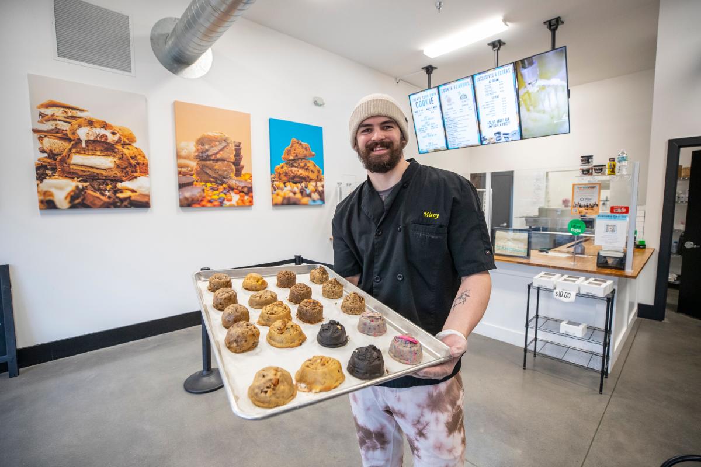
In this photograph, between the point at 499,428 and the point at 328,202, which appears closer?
the point at 499,428

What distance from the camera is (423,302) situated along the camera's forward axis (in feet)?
4.02

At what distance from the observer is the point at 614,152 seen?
18.3ft

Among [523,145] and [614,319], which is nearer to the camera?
[614,319]

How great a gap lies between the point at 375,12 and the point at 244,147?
2143 millimetres

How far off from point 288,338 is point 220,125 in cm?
310

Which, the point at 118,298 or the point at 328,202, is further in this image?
the point at 328,202

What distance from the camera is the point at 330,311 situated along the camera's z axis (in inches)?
56.1

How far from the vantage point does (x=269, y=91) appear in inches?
157

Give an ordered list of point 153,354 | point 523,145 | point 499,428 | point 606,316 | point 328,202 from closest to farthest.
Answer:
point 499,428 < point 606,316 < point 153,354 < point 328,202 < point 523,145

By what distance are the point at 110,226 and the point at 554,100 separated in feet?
16.3

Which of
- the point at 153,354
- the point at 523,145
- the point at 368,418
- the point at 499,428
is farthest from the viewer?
the point at 523,145

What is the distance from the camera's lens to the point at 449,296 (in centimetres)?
124

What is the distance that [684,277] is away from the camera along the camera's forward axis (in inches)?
160

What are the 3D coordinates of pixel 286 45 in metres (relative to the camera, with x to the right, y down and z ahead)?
(-0.82, -2.43, 4.14)

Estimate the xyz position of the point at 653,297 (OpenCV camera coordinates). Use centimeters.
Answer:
(370, 78, 392)

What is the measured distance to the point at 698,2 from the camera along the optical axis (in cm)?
344

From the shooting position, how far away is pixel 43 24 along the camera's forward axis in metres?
2.62

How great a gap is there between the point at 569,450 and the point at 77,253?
13.0 ft

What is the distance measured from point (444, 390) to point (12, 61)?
3800mm

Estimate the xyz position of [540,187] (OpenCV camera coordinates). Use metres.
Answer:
(1.96, -0.47, 3.30)

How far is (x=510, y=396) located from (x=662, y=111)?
382 centimetres

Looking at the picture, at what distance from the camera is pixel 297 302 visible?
1.51m
